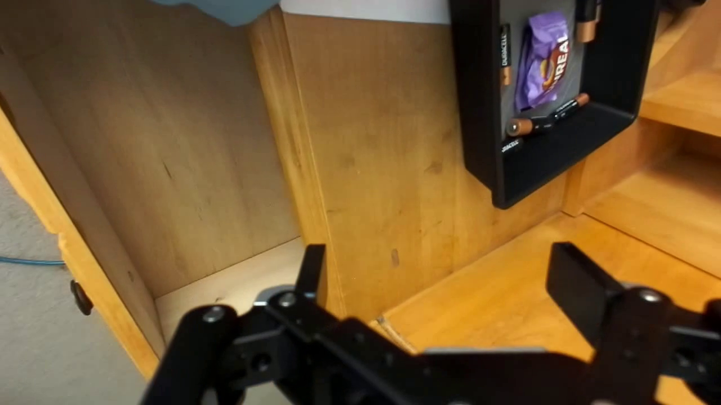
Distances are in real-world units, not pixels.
> how far pixel (246, 275) from pixel (404, 229)
19.6 centimeters
> Quick one: depth of pixel (246, 275)?
43.9 centimeters
> What's the distance from my viewpoint to the purple packet at (543, 62)?
30.7 centimeters
> How distant is the purple packet at (543, 62) from pixel (474, 142)?
7.7 centimeters
